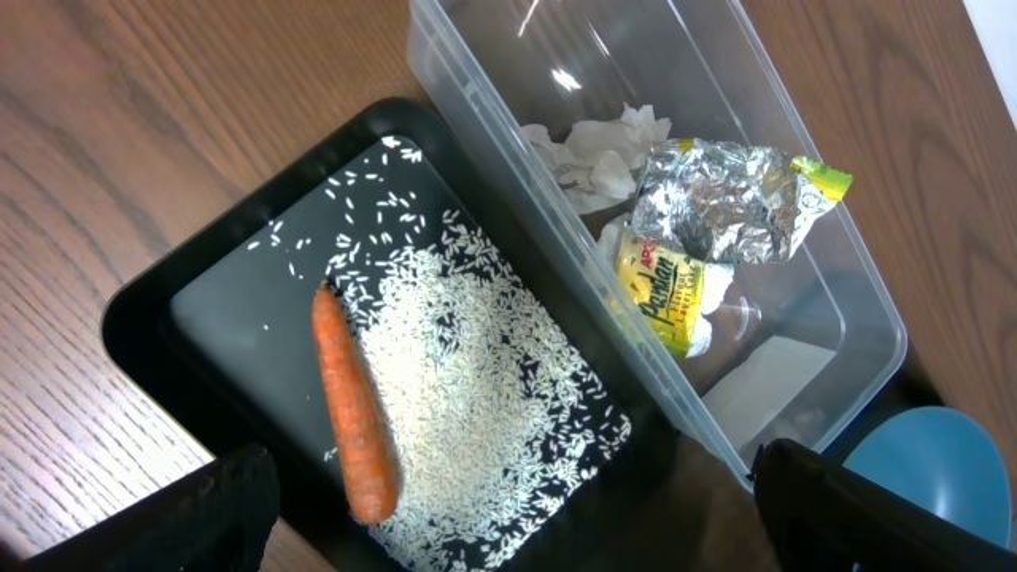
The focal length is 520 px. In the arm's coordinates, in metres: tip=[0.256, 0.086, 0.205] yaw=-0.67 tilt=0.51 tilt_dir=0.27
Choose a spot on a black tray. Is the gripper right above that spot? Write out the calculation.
Black tray: pixel (231, 420)
Spot straight below the gripper: (392, 327)
Error right in the picture ≈ -0.084 m
Error up in the picture ≈ -0.047 m
Picture right, in the arm's axes = (cos(yaw), sin(yaw)) = (cos(-0.67), sin(-0.67)) = (0.784, -0.621)
Picture up, in the arm's axes = (-sin(yaw), cos(yaw)) = (0.621, 0.784)
Move = error right · picture right + error up · picture up = -0.084 · (0.784, -0.621) + (-0.047) · (0.621, 0.784) = (-0.095, 0.015) m
New position = tip + move = (0.256, 0.086) + (-0.095, 0.015) = (0.161, 0.101) m
Distance to move = √((-0.095)² + 0.015²) = 0.096 m
Lined up (within 0.02 m)? 0.096 ≥ 0.02, so no
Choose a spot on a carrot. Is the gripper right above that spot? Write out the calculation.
Carrot: pixel (355, 412)
Spot straight below the gripper: (392, 327)
Error right in the picture ≈ -0.021 m
Error up in the picture ≈ -0.042 m
Picture right, in the arm's axes = (cos(yaw), sin(yaw)) = (cos(-0.67), sin(-0.67)) = (0.784, -0.621)
Picture up, in the arm's axes = (-sin(yaw), cos(yaw)) = (0.621, 0.784)
Move = error right · picture right + error up · picture up = -0.021 · (0.784, -0.621) + (-0.042) · (0.621, 0.784) = (-0.043, -0.020) m
New position = tip + move = (0.256, 0.086) + (-0.043, -0.020) = (0.213, 0.066) m
Distance to move = √((-0.043)² + (-0.020)²) = 0.047 m
Lined up (within 0.02 m)? 0.047 ≥ 0.02, so no
